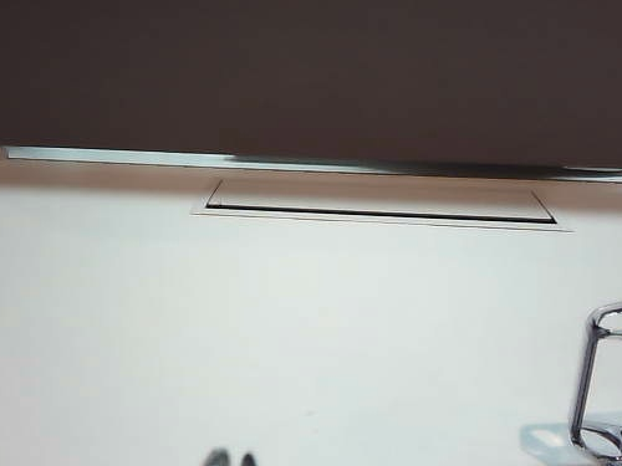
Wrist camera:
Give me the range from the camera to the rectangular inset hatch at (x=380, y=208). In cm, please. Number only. 63.6
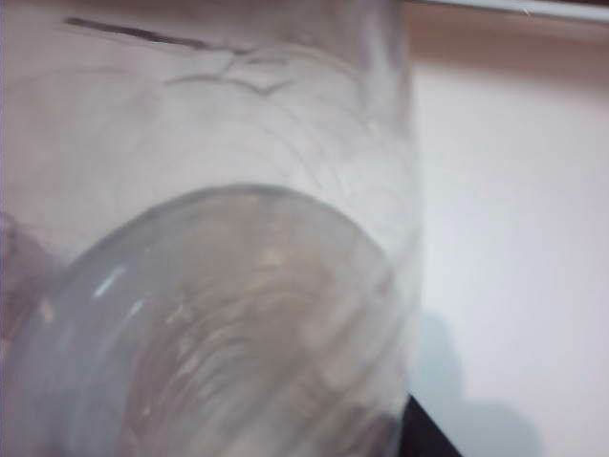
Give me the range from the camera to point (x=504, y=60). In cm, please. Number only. 42.5
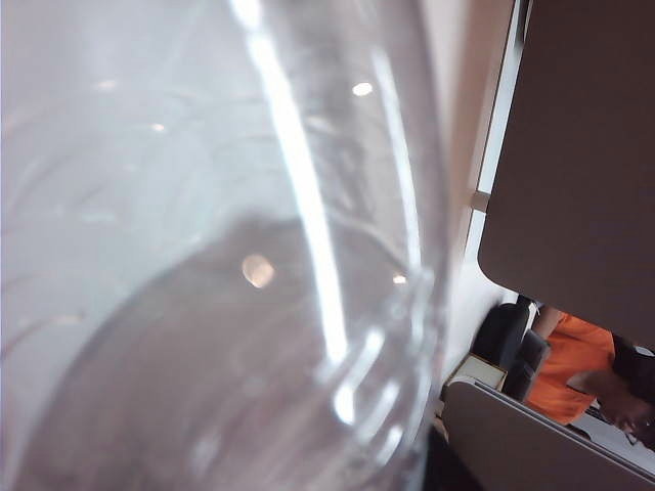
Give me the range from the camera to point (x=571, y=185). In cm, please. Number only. 46.9
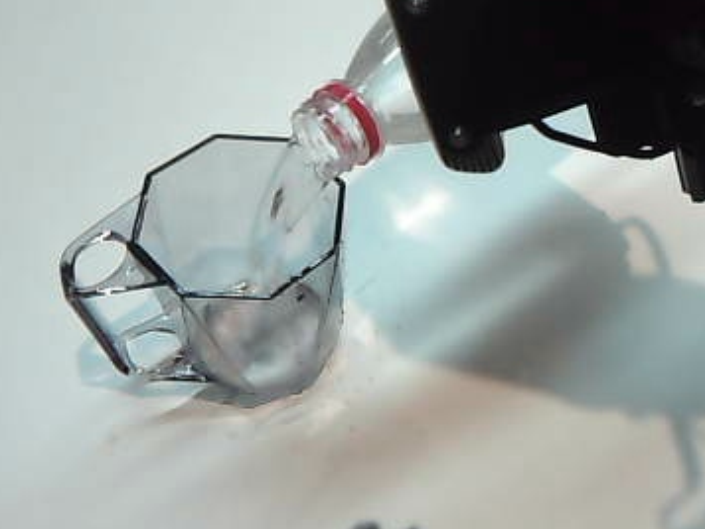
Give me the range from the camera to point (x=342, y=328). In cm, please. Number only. 44.3
